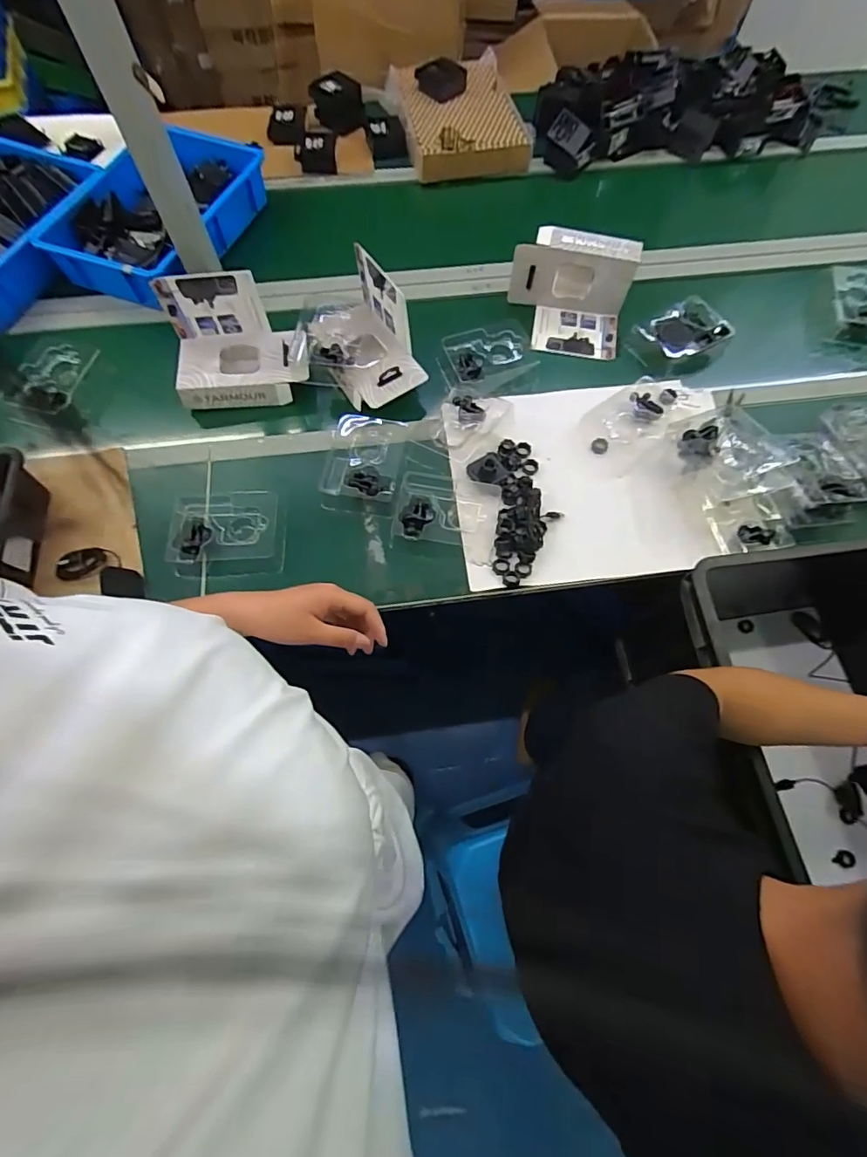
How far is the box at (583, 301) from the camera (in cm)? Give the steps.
Edge pixels: (582, 230), (560, 355)
Real size: about 23.5 cm
Apparent size = sqrt((582 - 560)^2 + (355 - 230)^2) = 127 px
Focal length: about 500 px
Distance = focal length * real size / apparent size = 500 * 23.5 / 127 = 92.5 cm
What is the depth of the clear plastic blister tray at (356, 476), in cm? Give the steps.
Edge pixels: (363, 426), (363, 513)
Real size: about 14.4 cm
Apparent size = 513 - 426 = 87 px
Distance = focal length * real size / apparent size = 500 * 14.4 / 87 = 82.8 cm
